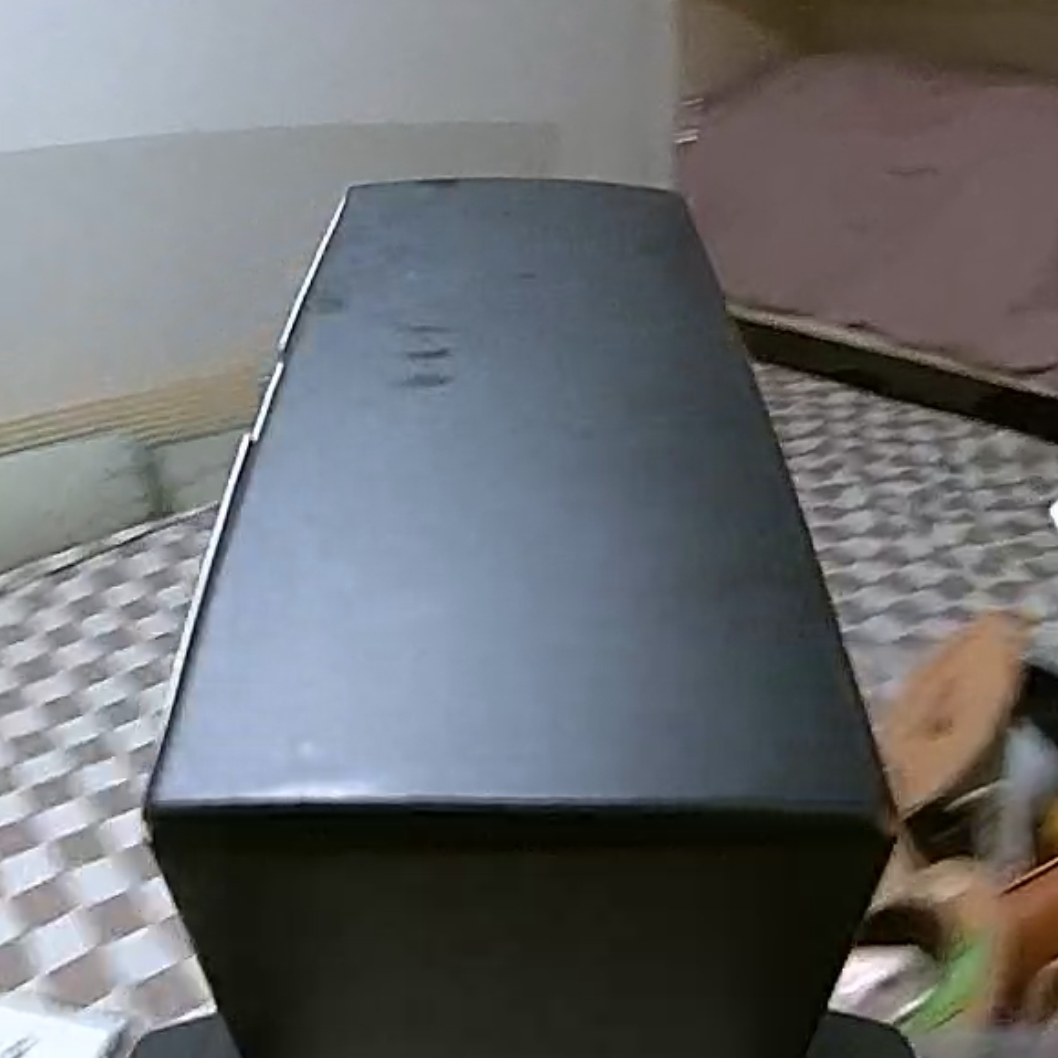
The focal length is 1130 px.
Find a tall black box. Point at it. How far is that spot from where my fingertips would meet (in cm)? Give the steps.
Where the fingertips would meet: pixel (506, 935), depth ≈ 13.1 cm
Tall black box: pixel (516, 804), depth ≈ 5.9 cm
Forward = object depth - fingertip depth = 5.9 - 13.1 = -7.2 cm
Right of the fingertips ≈ 0.1 cm
Down from the fingertips ≈ -2.6 cm
Total distance = sqrt(forward^2 + right^2 + down^2) = sqrt((-7.2)^2 + 0.1^2 + (-2.6)^2) = 7.7 cm
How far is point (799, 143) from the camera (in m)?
1.452
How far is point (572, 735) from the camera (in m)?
0.062
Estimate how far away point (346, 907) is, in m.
0.063
